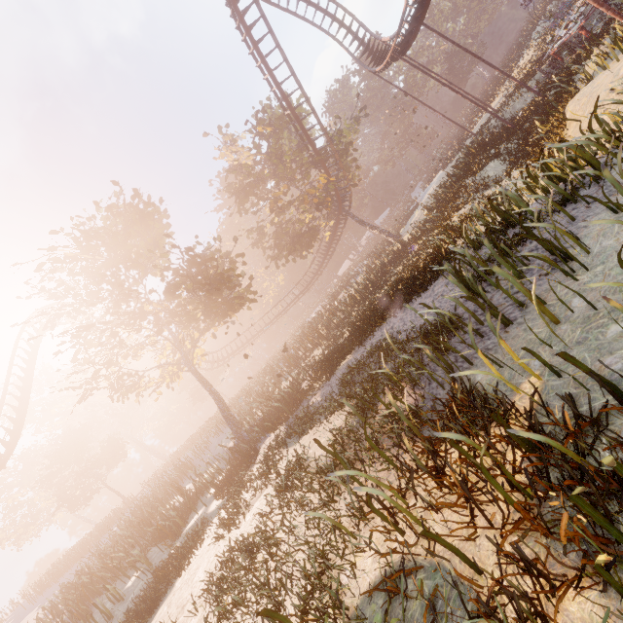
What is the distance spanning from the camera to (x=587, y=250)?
448 cm

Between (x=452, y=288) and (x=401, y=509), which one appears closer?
(x=401, y=509)

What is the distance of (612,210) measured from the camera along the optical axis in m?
4.59

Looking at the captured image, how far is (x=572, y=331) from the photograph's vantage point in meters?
3.70

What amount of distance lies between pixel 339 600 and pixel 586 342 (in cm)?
385

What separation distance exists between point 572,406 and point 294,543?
520 centimetres

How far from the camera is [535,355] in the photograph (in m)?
3.37

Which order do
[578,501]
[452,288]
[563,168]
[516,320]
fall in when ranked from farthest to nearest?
[563,168]
[452,288]
[516,320]
[578,501]

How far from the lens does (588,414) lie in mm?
2832

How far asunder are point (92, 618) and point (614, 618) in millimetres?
16050

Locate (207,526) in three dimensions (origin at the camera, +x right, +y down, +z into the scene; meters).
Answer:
(-3.54, 7.33, 10.63)

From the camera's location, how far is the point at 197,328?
17422 millimetres

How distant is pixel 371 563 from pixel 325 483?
219 centimetres

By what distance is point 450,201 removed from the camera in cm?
1920

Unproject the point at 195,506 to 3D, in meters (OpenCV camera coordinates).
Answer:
(-5.40, 9.06, 14.46)

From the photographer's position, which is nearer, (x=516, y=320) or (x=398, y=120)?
(x=516, y=320)

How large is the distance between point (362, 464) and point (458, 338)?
9.82 ft

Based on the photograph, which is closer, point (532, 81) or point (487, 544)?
point (487, 544)

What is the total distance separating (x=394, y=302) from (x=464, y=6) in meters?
81.1

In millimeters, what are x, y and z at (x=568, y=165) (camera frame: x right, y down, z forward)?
(5056, -2869, 6141)

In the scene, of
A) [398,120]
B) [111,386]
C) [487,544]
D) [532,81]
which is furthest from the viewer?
[398,120]

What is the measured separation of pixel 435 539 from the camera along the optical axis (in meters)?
2.59

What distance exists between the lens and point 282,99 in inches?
915
